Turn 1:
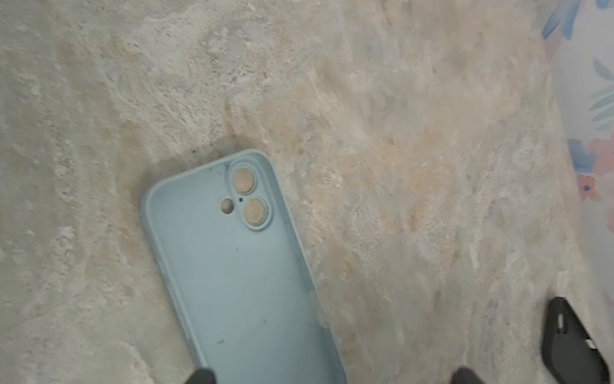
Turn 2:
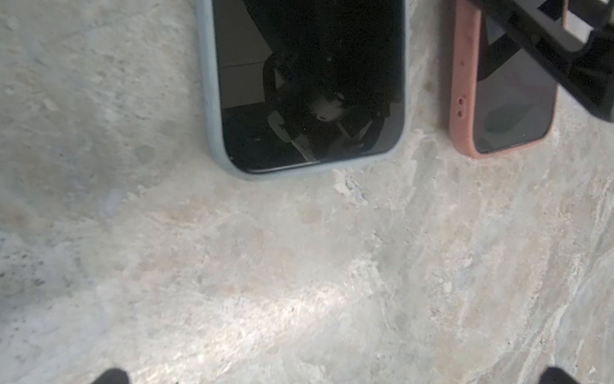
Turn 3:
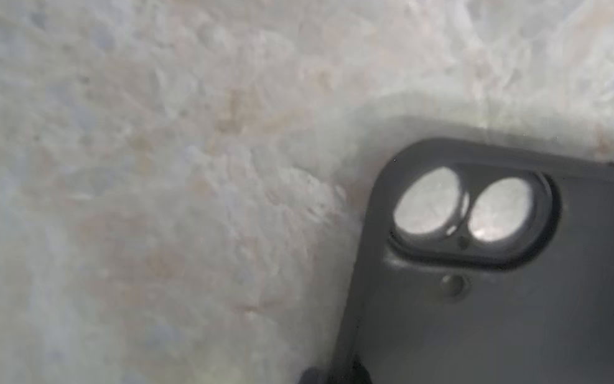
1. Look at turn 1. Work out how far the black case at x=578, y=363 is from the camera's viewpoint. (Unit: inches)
18.2 in
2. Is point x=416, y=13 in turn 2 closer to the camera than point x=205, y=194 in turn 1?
yes
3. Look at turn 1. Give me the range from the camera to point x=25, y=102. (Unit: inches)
7.3 in
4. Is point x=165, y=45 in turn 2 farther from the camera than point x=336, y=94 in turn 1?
no
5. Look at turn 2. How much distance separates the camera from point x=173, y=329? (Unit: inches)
5.4 in
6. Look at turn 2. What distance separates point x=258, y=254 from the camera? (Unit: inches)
5.8 in
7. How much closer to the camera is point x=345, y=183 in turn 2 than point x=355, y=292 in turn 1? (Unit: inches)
5.0 in
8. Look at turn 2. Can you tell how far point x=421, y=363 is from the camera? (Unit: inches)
7.8 in
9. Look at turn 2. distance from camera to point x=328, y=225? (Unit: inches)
6.2 in
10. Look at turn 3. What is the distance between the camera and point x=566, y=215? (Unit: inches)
3.6 in
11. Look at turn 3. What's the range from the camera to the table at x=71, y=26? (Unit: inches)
2.8 in
